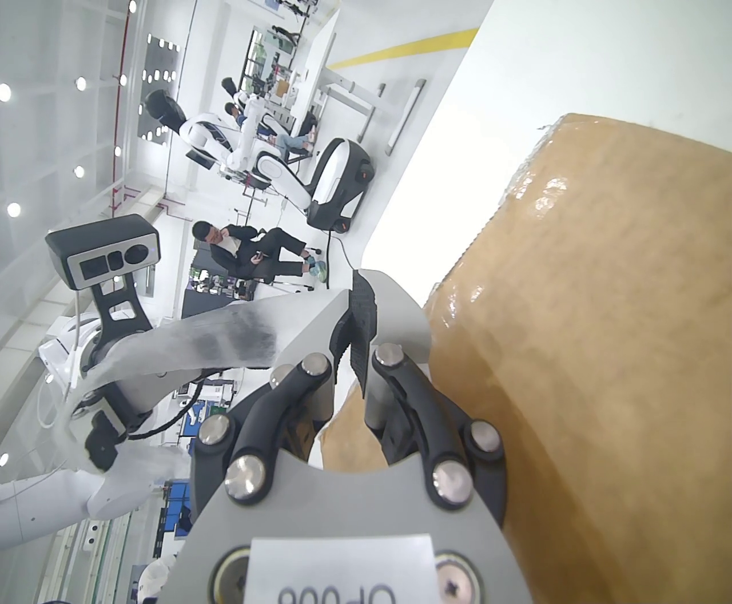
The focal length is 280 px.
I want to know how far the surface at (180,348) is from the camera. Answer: Around 19.9 centimeters
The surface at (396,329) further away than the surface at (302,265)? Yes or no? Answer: No
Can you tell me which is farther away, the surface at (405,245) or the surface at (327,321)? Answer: The surface at (405,245)
